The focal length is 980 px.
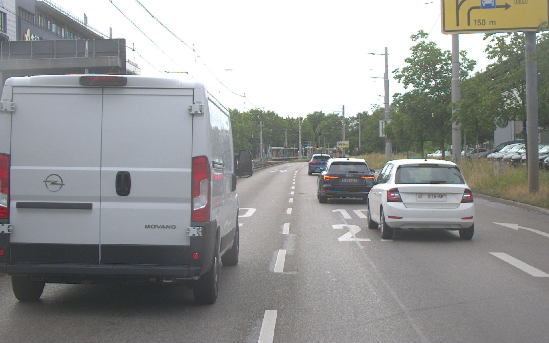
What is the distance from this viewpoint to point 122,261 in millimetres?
8267

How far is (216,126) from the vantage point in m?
9.31

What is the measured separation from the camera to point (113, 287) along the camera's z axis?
825 cm

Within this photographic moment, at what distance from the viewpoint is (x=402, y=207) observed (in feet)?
54.7

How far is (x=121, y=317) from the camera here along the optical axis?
28.1ft

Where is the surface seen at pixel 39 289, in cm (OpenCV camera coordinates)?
(-212, 110, 888)

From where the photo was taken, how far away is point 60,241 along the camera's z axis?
8.30 m

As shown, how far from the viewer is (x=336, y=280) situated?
1177cm

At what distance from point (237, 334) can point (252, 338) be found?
0.18 meters

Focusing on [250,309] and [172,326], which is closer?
[172,326]

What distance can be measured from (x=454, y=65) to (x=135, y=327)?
47999 millimetres

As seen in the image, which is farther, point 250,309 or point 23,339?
point 250,309

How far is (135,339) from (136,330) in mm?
344

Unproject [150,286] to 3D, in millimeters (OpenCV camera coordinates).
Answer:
(-1028, 997, 8273)

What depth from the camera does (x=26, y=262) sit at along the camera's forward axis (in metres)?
8.26

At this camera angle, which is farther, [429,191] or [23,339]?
[429,191]

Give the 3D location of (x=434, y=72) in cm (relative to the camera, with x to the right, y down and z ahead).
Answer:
(897, -526, 5427)

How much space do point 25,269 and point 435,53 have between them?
4853cm

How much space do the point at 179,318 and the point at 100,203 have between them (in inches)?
53.0

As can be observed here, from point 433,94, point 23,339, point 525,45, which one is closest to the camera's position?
point 23,339

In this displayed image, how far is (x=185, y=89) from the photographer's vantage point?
8.30 m

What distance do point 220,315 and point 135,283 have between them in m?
0.95

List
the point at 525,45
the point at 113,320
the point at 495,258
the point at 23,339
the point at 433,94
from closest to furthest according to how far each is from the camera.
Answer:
the point at 23,339
the point at 113,320
the point at 495,258
the point at 525,45
the point at 433,94
